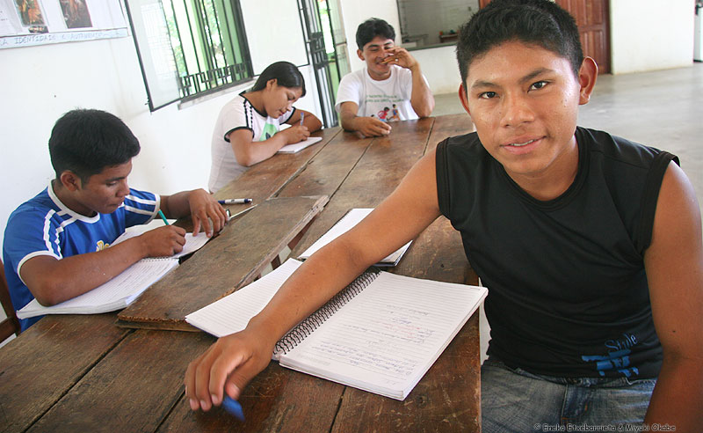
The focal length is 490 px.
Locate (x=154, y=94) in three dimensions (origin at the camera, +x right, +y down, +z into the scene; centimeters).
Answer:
(-108, -67, 271)

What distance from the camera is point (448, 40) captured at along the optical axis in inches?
329

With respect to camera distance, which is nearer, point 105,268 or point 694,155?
point 105,268

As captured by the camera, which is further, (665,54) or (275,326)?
(665,54)

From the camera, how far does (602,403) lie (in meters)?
0.88

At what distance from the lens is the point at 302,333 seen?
33.4 inches

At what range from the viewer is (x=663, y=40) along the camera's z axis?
796cm

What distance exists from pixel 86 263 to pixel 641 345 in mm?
1209

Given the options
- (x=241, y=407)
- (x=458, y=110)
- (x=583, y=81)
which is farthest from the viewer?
(x=458, y=110)

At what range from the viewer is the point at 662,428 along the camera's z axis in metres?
0.73

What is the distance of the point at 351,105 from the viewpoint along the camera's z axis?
112 inches

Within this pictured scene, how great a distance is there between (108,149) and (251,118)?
1079 millimetres

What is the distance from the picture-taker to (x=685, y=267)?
761mm

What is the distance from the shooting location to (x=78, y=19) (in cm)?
231

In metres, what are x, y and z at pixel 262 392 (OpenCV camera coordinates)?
(-0.13, 0.26, 0.74)

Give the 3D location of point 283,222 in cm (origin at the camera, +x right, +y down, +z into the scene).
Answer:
(-20, 2, 143)

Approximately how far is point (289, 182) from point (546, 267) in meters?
1.21

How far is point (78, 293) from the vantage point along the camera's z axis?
1.13 metres

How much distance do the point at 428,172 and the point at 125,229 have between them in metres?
1.20

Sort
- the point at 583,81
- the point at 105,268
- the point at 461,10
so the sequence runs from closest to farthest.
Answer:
1. the point at 583,81
2. the point at 105,268
3. the point at 461,10

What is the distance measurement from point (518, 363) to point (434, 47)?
26.8 feet

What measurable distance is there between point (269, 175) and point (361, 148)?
19.6 inches

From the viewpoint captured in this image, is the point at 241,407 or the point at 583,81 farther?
the point at 583,81
